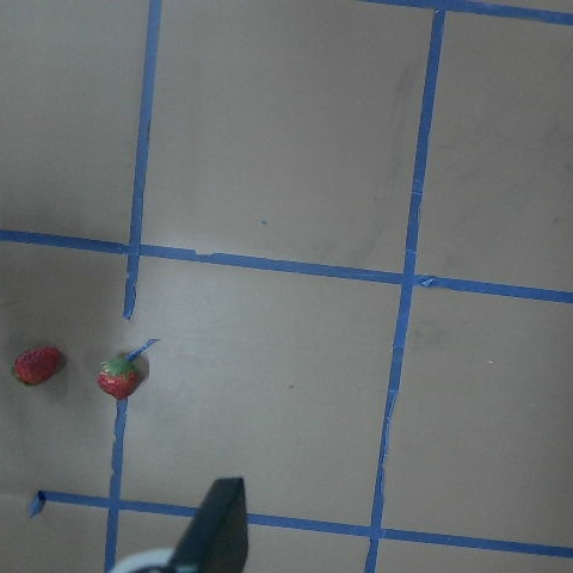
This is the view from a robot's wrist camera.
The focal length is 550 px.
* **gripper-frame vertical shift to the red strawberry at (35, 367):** Down: 4.2 cm
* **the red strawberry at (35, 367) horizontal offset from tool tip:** Left: 30.1 cm
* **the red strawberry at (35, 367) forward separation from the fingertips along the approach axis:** 30.6 cm
